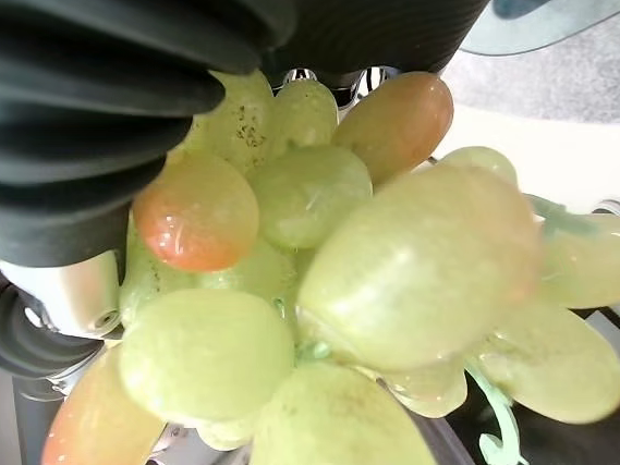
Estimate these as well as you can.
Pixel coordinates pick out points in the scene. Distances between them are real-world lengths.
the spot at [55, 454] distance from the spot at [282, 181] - 7.0cm
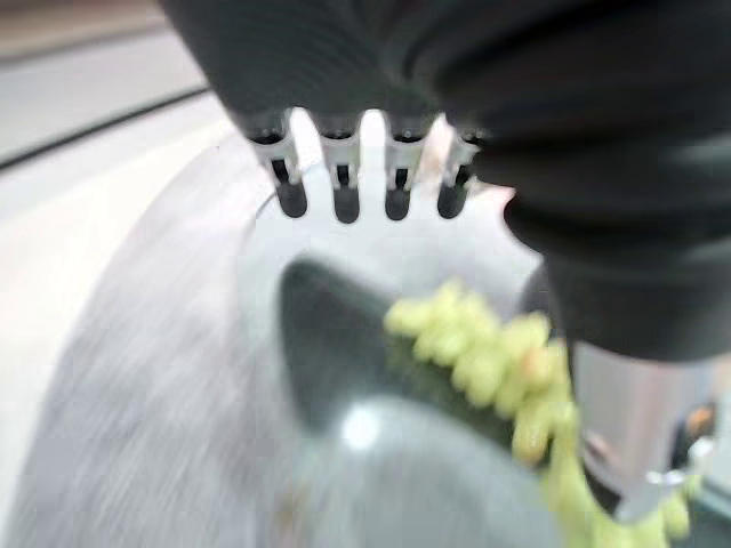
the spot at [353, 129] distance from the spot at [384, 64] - 5.7cm
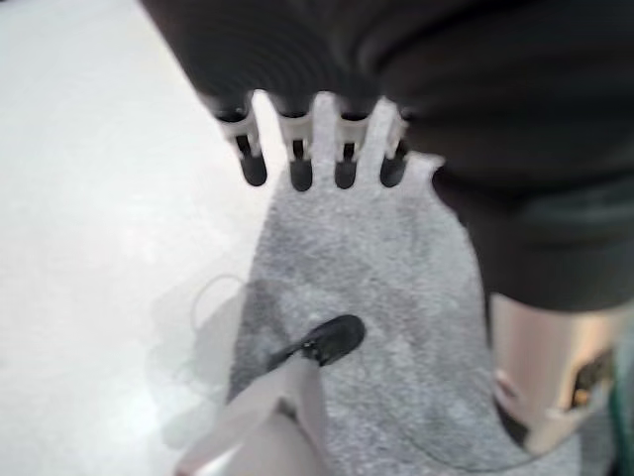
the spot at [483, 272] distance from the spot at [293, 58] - 6.0cm
